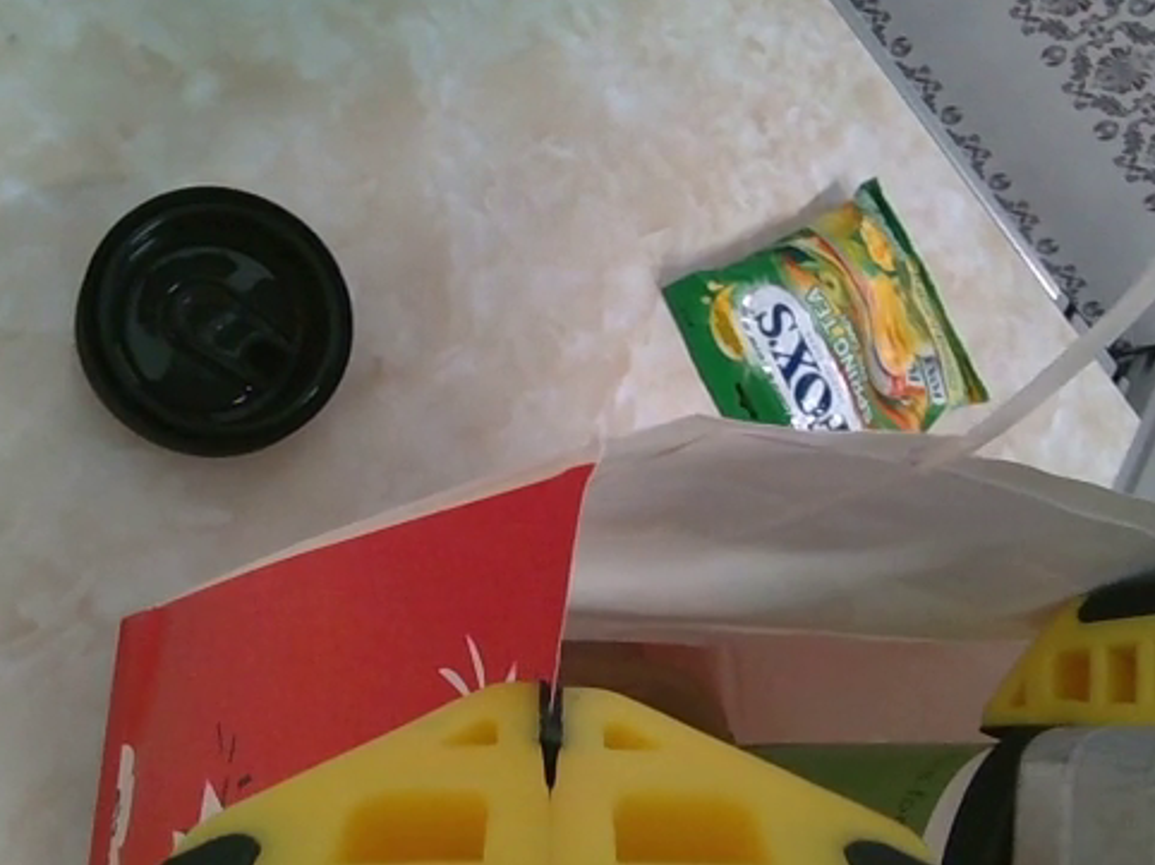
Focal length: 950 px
Drawing a vertical line through the lid at (212, 307), how many of the green packet at (825, 331) and the lid at (212, 307) lie strictly to its left in the picture: one or none?
a: none
b: one
a: none
If someone named the wrong side of the lid at (212, 307) for the green packet at (825, 331) from the camera's view, which side would the error say: left or right?
a: right
b: left
b: left
